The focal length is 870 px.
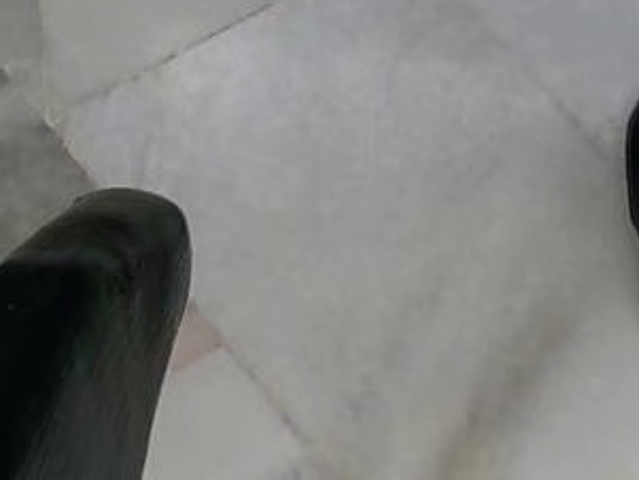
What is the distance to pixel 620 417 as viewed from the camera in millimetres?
618

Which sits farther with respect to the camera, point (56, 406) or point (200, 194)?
point (200, 194)

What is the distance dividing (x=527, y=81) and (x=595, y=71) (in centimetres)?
4.9

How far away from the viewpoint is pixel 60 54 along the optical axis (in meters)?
0.695

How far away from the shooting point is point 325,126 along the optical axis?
2.124 ft

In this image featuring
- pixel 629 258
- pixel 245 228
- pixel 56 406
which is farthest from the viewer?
pixel 245 228

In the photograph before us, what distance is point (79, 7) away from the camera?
685mm

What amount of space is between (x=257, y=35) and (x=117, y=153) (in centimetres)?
14.7

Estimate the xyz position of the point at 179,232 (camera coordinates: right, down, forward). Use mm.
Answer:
(-16, -1, 101)

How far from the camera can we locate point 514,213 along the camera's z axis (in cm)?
62.0

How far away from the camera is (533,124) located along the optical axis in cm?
60.9

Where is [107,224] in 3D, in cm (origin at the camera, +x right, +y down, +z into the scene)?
(-2.1, -0.2, 8.9)

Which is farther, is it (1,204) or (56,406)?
(1,204)

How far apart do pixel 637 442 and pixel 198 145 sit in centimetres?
39.6

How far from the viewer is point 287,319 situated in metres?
0.674

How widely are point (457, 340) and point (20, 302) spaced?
0.586m

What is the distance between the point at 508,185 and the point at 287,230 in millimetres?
171

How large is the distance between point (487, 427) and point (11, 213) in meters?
0.414

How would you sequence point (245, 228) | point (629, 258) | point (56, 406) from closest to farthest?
1. point (56, 406)
2. point (629, 258)
3. point (245, 228)

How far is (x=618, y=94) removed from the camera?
592mm

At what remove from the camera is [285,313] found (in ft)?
2.212

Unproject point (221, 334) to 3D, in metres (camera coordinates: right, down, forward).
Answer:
(-0.074, 0.072, 0.690)

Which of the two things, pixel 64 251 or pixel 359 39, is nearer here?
pixel 64 251
